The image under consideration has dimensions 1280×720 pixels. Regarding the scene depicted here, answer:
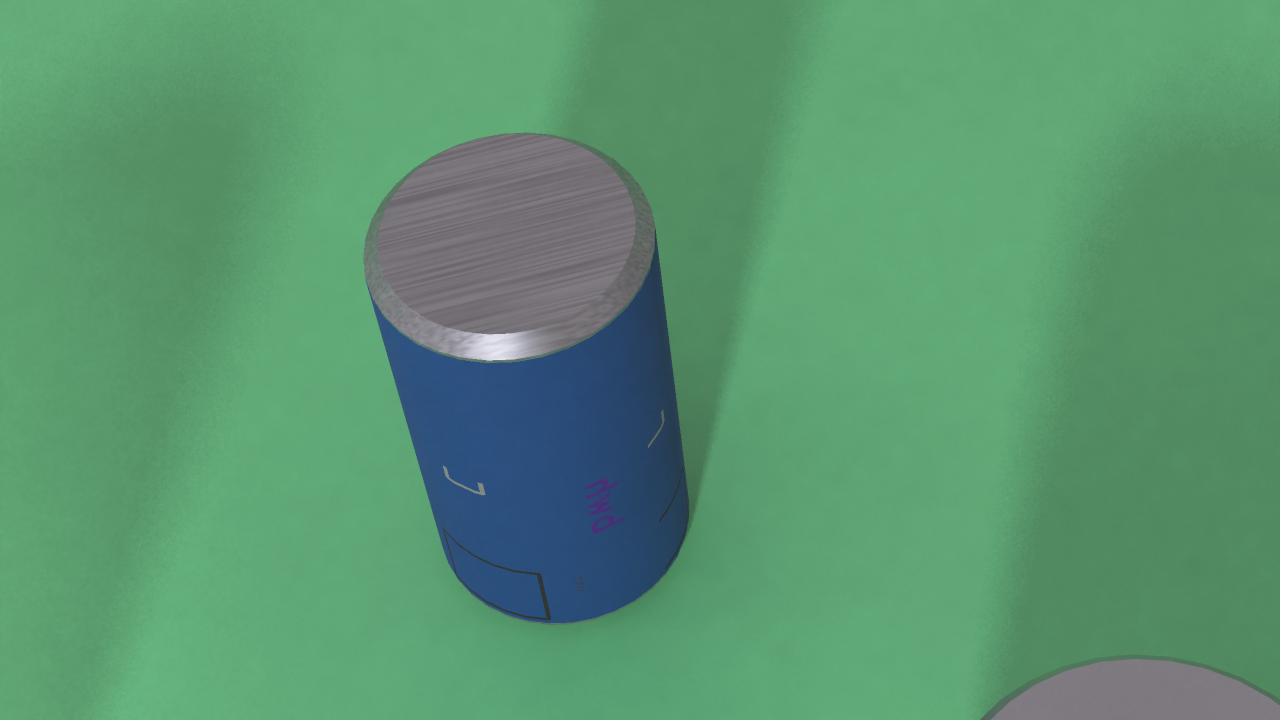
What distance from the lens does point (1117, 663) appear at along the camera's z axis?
1.328 feet

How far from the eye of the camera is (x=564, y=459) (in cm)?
53.0

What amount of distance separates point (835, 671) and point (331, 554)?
13.8 centimetres

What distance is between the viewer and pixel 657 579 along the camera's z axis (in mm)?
592

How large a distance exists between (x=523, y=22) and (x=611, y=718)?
24.7 cm

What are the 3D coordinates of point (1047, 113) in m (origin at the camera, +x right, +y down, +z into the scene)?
(0.121, -0.073, 0.684)

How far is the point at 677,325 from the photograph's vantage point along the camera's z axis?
648 millimetres

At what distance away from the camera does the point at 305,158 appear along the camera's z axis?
698 millimetres

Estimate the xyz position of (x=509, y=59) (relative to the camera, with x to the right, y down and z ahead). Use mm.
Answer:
(-41, -93, 715)

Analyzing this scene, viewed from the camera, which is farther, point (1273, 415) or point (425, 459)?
point (1273, 415)

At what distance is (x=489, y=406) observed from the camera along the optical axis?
0.512m

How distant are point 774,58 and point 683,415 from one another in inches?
5.33

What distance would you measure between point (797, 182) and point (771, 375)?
0.230 feet

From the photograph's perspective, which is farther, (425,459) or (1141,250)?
(1141,250)

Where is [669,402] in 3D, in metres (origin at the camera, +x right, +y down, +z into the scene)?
(0.007, 0.010, 0.554)

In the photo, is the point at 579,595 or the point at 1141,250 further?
the point at 1141,250

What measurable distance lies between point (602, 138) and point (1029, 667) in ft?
0.705

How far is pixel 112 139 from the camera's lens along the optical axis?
2.327ft

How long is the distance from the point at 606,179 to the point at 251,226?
0.195 meters

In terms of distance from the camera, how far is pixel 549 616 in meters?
0.585

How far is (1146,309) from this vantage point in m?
0.638

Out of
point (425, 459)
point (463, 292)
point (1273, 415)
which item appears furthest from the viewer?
point (1273, 415)

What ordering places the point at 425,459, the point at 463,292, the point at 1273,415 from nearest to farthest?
the point at 463,292 → the point at 425,459 → the point at 1273,415
